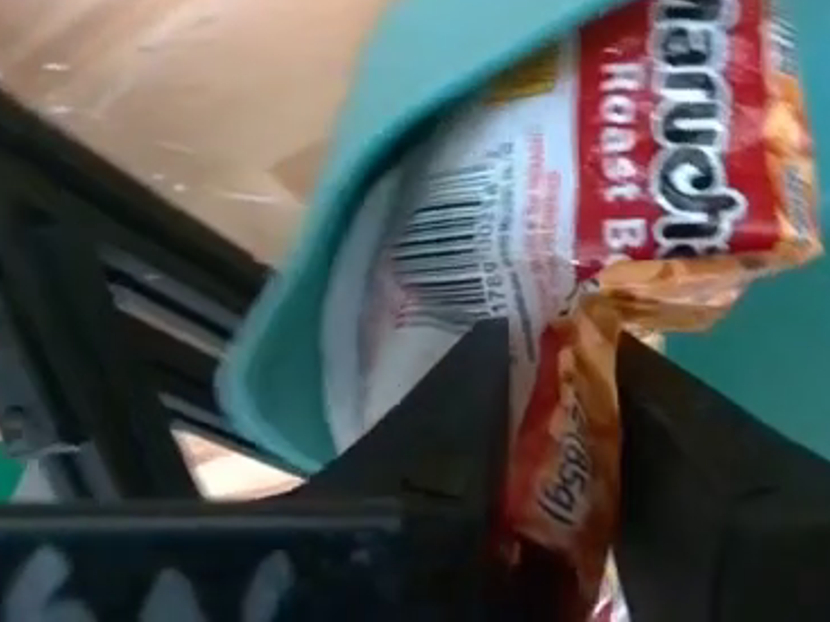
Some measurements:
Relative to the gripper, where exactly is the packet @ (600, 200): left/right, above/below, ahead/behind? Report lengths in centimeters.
right by 0.5; up by 2.7; back by 1.0
